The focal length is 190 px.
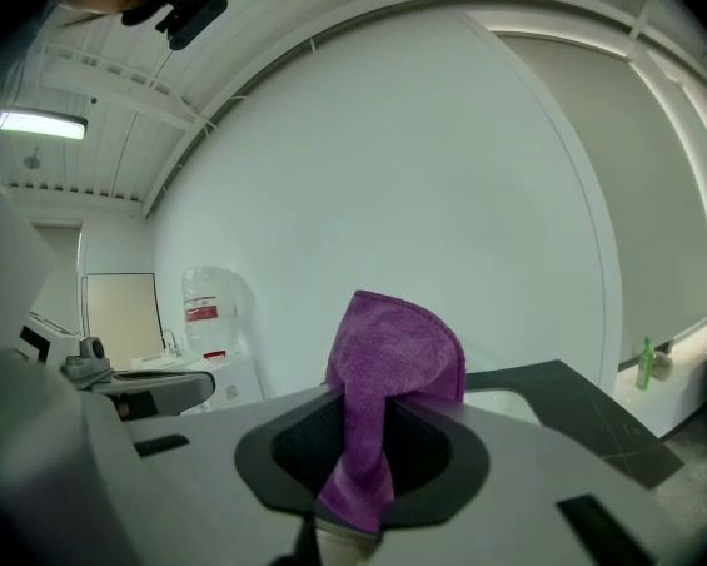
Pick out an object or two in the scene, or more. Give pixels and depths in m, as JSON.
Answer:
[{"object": "purple microfibre cloth", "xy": [394, 346], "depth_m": 0.095}]

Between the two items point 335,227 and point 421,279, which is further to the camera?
point 335,227

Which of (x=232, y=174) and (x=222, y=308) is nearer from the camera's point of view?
(x=222, y=308)

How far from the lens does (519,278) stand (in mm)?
442

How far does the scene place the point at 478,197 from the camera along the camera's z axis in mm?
485

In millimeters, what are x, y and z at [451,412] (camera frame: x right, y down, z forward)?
(42, 56, 65)

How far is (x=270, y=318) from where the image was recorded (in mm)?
843

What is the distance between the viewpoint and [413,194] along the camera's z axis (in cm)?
56.9

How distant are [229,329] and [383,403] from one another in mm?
1065

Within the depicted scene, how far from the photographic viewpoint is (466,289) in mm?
509

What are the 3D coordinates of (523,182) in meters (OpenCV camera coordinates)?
(0.519, -0.321, 0.422)

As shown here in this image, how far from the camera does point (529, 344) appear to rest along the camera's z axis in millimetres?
423

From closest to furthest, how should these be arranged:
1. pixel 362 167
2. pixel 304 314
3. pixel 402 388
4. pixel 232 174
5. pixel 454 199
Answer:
pixel 402 388
pixel 454 199
pixel 362 167
pixel 304 314
pixel 232 174

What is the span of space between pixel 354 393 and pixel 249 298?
0.977 m

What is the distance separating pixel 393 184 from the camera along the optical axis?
1.955 ft

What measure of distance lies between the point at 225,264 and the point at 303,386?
0.811 meters

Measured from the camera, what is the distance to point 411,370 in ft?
0.291

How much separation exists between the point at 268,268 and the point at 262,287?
0.327 feet
